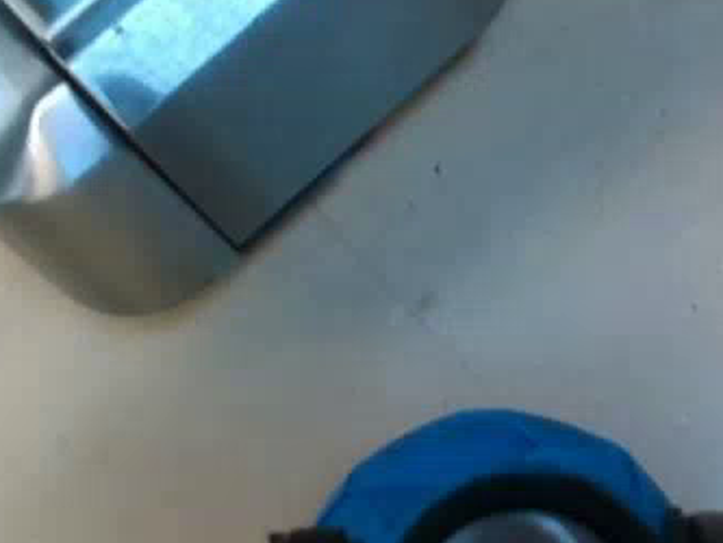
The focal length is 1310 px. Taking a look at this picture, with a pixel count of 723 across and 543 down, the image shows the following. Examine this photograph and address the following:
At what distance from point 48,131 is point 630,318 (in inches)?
3.73

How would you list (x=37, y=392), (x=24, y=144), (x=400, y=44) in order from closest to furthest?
1. (x=24, y=144)
2. (x=400, y=44)
3. (x=37, y=392)

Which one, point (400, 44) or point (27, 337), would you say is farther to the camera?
point (27, 337)

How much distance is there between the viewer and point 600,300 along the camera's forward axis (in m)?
0.213

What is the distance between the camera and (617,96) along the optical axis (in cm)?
22.2

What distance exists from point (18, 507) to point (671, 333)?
0.110 m

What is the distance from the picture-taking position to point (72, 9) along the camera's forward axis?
0.577ft

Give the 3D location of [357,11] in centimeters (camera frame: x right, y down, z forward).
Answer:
(0.0, -3.7, 18.9)

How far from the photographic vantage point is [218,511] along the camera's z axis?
213mm

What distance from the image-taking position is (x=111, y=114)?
17.6 cm

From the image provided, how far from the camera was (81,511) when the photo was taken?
217 millimetres

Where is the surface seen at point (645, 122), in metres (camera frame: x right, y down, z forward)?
(0.048, -0.025, 0.220)

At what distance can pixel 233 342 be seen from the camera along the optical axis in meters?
0.220

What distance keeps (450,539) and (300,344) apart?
123mm

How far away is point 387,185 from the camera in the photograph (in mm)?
223

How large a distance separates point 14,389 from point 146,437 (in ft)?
0.079

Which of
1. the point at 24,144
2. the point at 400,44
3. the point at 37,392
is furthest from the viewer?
the point at 37,392

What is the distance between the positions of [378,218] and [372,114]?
0.022 metres

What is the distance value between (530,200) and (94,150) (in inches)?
2.99

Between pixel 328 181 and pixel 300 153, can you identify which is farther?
pixel 328 181

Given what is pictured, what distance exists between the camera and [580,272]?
0.215m

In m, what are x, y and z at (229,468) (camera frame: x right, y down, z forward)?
(-0.021, 0.032, 0.215)
